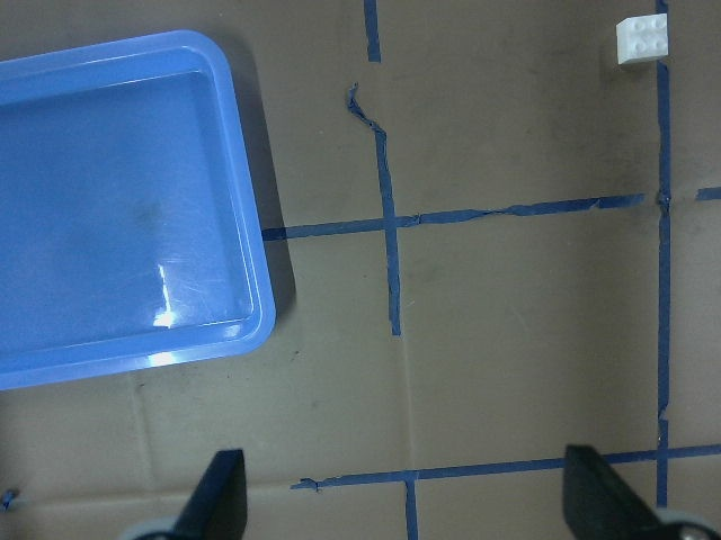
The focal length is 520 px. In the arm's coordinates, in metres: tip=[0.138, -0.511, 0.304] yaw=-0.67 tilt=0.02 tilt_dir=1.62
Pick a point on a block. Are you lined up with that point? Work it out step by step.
Block: at (642, 36)
Going straight down, the gripper lands at: (381, 301)
Gap right in the picture: about 0.208 m
Gap up in the picture: about 0.212 m
Picture right, in the arm's axes = (cos(yaw), sin(yaw)) = (cos(-0.67), sin(-0.67)) = (0.784, -0.621)
Picture up, in the arm's axes = (-sin(yaw), cos(yaw)) = (0.621, 0.784)
Move = gap right * picture right + gap up * picture up = 0.208 * (0.784, -0.621) + 0.212 * (0.621, 0.784) = (0.295, 0.037) m
Goal = tip + move = (0.138, -0.511) + (0.295, 0.037) = (0.433, -0.474) m
Distance to move = sqrt(0.295^2 + 0.037^2) = 0.297 m
Lined up (within 0.02 m)? 0.297 >= 0.02, so no
